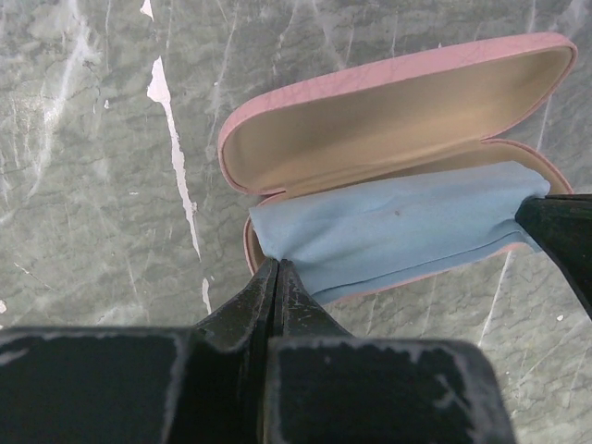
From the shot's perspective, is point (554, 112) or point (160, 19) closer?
point (160, 19)

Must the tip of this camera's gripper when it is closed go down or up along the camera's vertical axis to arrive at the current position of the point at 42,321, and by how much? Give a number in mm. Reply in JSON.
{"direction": "down", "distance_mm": 31}

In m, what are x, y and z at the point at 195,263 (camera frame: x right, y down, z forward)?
(-0.053, 0.021, 0.192)

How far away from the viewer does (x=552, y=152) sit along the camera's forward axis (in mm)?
212

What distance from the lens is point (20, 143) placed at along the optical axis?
0.173 meters

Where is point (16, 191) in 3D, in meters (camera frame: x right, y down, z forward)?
(-0.137, -0.016, 0.175)

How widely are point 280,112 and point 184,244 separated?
9.1 cm

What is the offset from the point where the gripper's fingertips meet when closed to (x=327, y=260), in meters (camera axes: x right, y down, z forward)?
(0.012, -0.004, 0.002)

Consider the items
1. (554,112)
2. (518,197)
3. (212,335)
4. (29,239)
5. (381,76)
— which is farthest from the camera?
(554,112)

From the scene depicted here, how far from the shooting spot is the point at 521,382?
22.9cm

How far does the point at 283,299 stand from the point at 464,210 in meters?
0.099

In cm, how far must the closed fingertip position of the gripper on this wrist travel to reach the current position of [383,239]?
3.8

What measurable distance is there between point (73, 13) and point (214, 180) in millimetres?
101

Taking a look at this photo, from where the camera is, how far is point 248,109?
13.2cm

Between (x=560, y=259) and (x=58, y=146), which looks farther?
(x=58, y=146)

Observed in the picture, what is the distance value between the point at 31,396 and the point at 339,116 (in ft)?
0.480

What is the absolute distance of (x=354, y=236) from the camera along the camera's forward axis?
15.1 centimetres

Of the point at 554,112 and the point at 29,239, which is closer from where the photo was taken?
the point at 29,239

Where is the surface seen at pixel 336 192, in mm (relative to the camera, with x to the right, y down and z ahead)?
(18, -14, 159)

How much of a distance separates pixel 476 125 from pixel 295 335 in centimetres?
16.6

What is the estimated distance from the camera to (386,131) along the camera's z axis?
176 mm

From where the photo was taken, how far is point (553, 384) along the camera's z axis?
0.764 ft

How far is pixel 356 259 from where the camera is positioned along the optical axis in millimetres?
154

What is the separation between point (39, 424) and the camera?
0.029 meters

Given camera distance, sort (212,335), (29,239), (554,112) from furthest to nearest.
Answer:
(554,112)
(29,239)
(212,335)

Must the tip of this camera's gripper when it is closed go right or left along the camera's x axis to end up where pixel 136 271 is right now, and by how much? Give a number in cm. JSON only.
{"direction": "left", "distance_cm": 8.4}

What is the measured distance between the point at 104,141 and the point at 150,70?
0.041 meters
